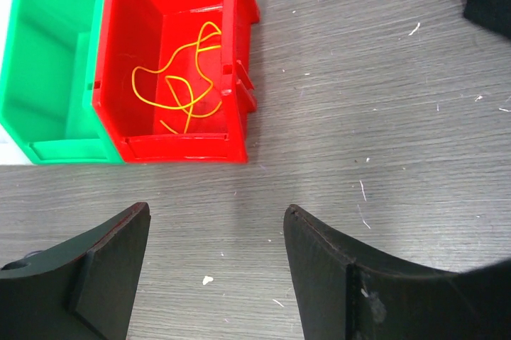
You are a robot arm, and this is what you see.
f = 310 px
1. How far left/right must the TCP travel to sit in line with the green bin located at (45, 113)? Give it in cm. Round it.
left: 19 centimetres
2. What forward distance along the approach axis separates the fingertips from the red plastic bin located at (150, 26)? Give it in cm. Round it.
about 23 centimetres
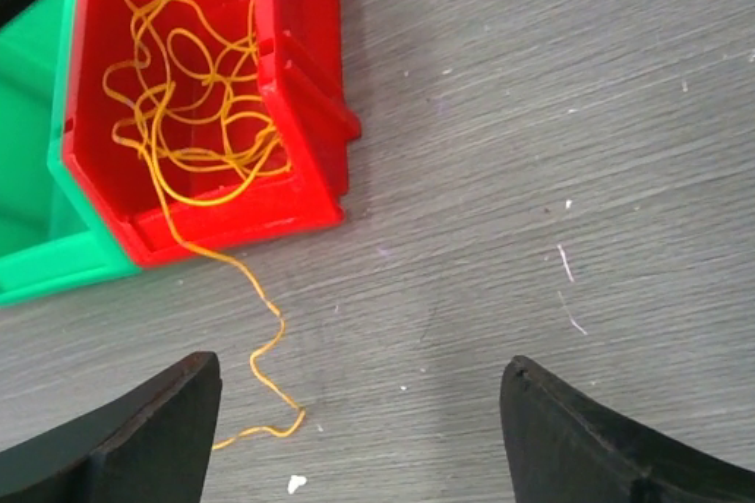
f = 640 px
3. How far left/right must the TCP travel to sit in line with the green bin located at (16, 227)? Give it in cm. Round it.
left: 21 centimetres
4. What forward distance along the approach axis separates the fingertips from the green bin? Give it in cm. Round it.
about 20 centimetres
